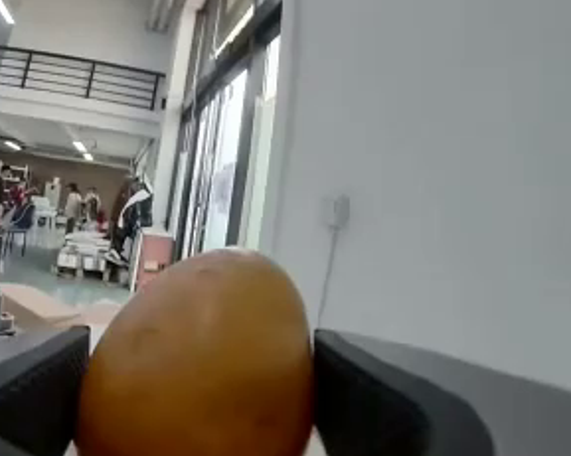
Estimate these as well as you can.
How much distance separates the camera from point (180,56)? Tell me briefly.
About 3.54 metres.

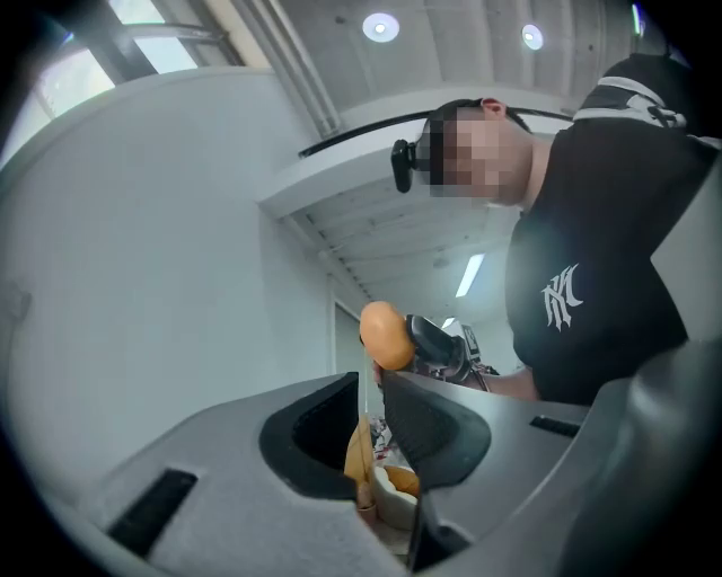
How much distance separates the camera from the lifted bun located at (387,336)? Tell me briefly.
About 0.22 metres.

